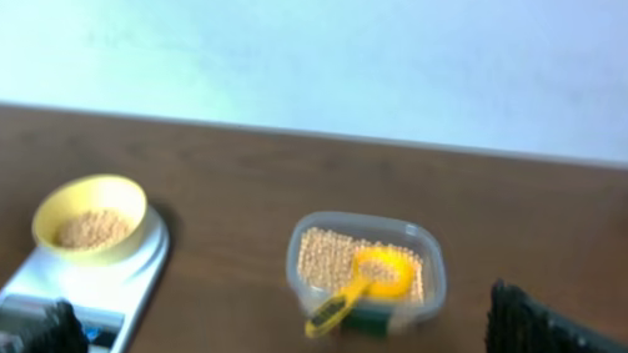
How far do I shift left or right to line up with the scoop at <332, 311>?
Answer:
49 mm to the right
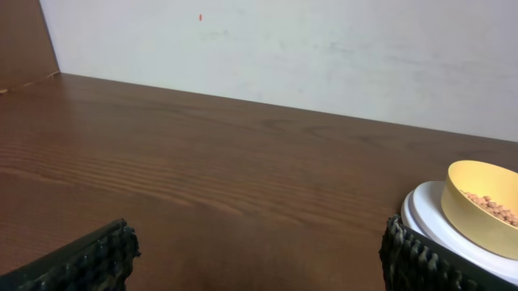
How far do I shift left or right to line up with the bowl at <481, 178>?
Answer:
272 mm to the right
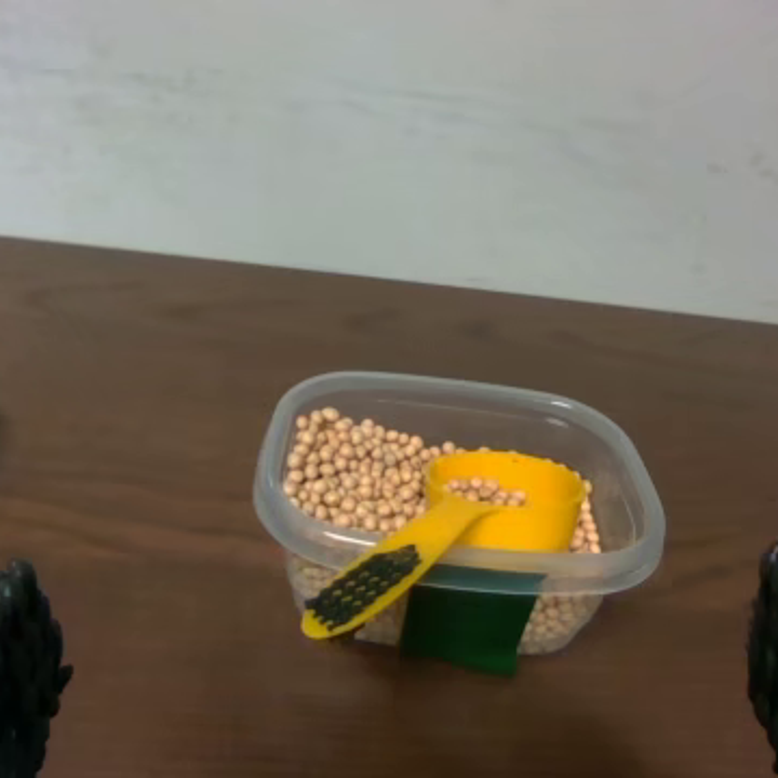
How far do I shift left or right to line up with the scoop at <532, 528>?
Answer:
54 mm to the right
